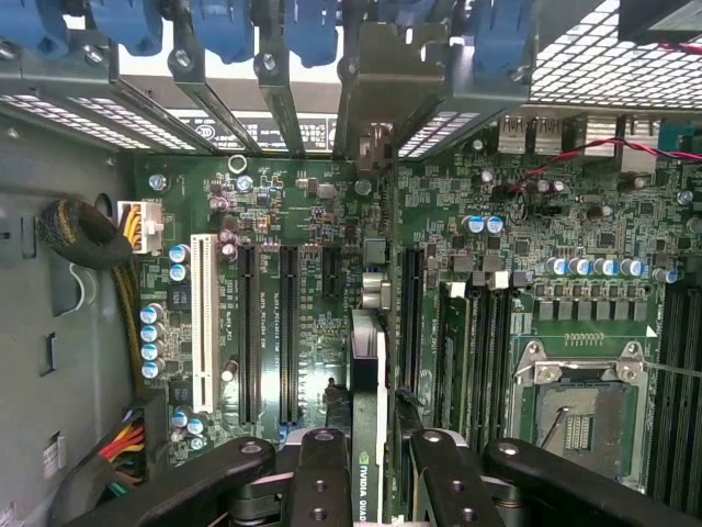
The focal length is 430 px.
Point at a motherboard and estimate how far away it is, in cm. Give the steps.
Pixel: (512, 290)
Edge pixels: (141, 296), (661, 324)
Apparent size = √((661 - 141)² + (324 - 296)²) = 521 px
Real size ≈ 27.3 cm
Distance from the camera = focal length · real size / apparent size = 430 · 27.3 / 521 = 22.5 cm
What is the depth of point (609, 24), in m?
0.108
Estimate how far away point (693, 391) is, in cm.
23.5
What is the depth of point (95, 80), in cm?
10.2
